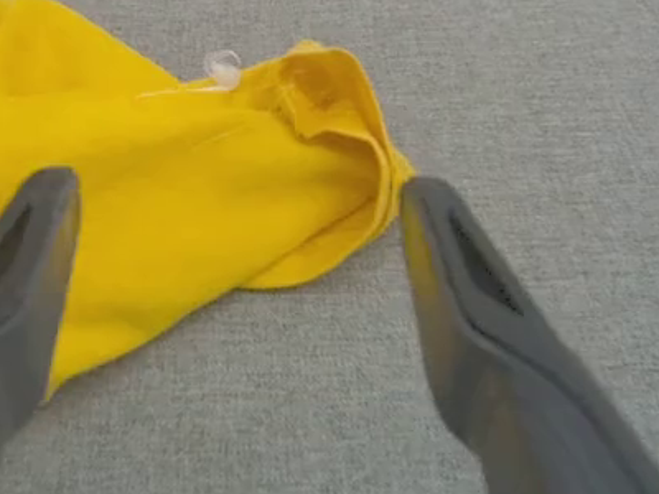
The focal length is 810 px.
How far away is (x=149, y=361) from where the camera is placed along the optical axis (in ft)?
0.62

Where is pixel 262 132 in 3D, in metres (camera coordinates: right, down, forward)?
(-0.016, -0.028, 0.196)

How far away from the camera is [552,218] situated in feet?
0.71

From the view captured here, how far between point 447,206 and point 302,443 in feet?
0.30

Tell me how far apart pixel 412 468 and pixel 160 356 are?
60mm

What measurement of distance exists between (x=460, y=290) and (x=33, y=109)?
0.397ft

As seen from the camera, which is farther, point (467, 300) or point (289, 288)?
point (289, 288)

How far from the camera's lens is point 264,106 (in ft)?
0.66

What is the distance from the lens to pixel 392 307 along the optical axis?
0.652 ft

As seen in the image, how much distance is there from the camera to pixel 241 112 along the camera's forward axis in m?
0.19

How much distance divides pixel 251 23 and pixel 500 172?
0.324 feet

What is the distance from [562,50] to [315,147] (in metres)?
0.10

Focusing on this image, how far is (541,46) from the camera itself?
0.26 metres

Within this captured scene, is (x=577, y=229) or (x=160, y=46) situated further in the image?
(x=160, y=46)

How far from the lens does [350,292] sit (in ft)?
0.66

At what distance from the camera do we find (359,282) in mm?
203

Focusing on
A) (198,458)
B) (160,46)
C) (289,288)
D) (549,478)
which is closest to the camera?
(549,478)

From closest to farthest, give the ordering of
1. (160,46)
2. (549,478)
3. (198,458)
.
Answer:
(549,478) → (198,458) → (160,46)

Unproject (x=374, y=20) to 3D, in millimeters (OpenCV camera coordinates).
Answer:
(16, -75, 269)

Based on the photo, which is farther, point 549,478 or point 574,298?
point 574,298

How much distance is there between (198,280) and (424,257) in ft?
0.33

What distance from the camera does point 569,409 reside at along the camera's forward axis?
80mm

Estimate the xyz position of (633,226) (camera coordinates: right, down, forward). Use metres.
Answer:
(0.075, -0.006, 0.218)
